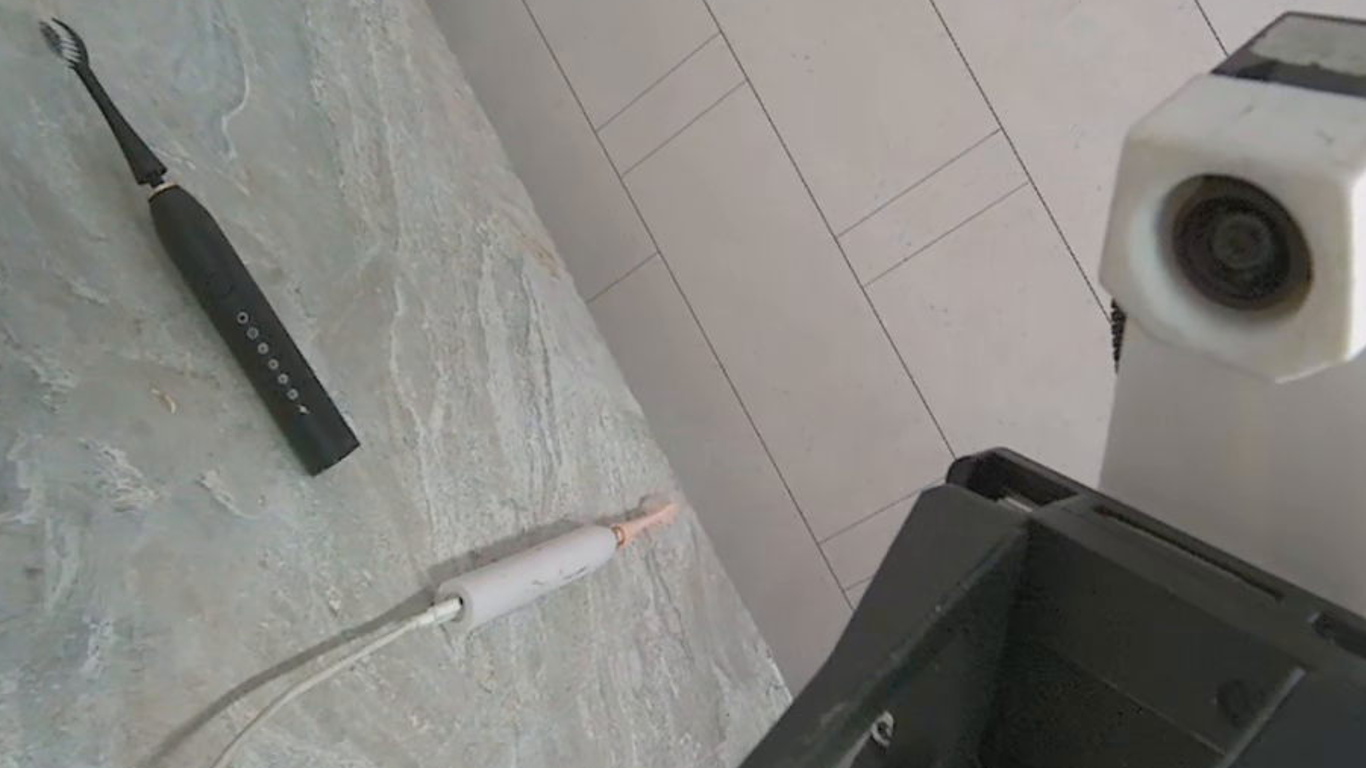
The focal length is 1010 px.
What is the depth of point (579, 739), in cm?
50.9
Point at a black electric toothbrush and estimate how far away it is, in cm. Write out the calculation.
Pixel: (228, 277)
Edge pixels: (50, 21), (336, 462)
Span in pixels = √((336 − 50)² + (462 − 21)²) = 526 px
True span ≈ 22.2 cm
Depth = focal length × true span ÷ span in pixels = 1010 × 22.2 ÷ 526 = 42.6 cm
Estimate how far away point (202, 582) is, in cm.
38.6
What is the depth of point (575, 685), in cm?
52.4
